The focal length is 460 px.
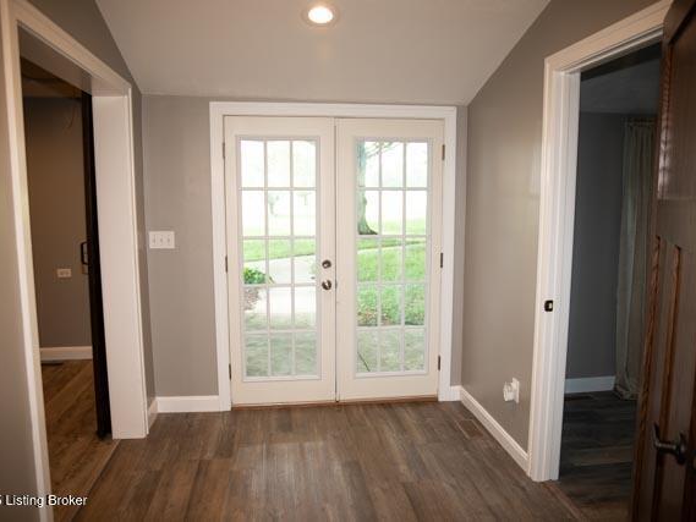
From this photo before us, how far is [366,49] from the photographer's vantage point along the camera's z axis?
2.64 meters

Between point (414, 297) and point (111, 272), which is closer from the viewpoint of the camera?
point (111, 272)

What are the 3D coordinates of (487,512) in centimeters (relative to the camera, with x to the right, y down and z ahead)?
(66, 119, 219)

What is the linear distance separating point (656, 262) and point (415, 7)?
1.71 meters

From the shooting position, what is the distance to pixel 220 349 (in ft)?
10.5

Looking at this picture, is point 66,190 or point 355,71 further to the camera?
point 66,190

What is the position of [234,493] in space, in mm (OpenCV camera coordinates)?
(-578, 1182, 2349)

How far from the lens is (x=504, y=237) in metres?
2.79

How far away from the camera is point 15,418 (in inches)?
62.2

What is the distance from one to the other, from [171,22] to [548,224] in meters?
2.18

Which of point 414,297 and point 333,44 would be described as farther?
point 414,297

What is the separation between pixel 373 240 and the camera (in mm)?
3282

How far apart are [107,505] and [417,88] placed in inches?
115

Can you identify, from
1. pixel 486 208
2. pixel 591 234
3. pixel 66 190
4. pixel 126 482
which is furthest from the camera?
pixel 66 190

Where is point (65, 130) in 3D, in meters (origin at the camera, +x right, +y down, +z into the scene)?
(-2.54, -1.18, 4.15)

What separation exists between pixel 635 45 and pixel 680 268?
1.22 meters

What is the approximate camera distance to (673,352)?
3.59 ft

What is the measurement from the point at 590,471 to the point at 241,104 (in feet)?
9.96

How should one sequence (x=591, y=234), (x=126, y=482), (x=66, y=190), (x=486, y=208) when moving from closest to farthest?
(x=126, y=482) → (x=486, y=208) → (x=591, y=234) → (x=66, y=190)

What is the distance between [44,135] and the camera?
13.6ft

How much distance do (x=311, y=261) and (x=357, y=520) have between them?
166 cm

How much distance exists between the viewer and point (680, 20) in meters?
1.16

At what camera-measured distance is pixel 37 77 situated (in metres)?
3.24
